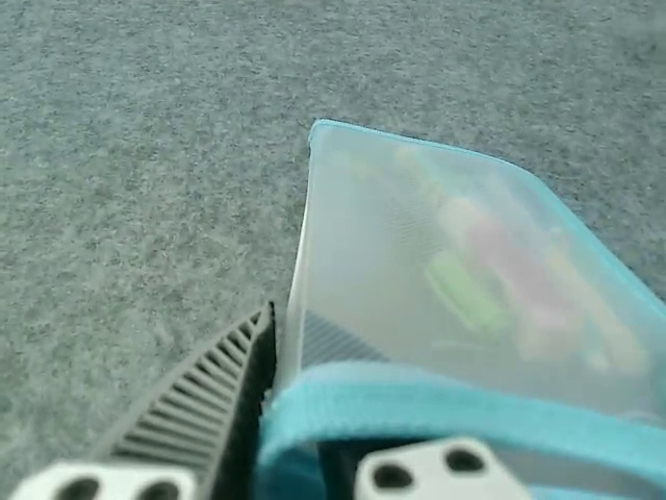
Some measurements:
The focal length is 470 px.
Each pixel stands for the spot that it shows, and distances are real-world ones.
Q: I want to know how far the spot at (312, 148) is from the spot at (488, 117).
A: Between the spot at (312, 148) and the spot at (488, 117), the distance is 11.2 centimetres.
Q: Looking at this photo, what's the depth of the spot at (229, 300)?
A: As far as I can tell, the spot at (229, 300) is 19.9 centimetres from the camera.
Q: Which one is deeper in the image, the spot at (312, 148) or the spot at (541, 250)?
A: Of the spot at (541, 250) and the spot at (312, 148), the one with the larger depth is the spot at (312, 148).
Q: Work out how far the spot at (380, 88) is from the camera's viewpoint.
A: The depth of the spot at (380, 88) is 29.0 centimetres.
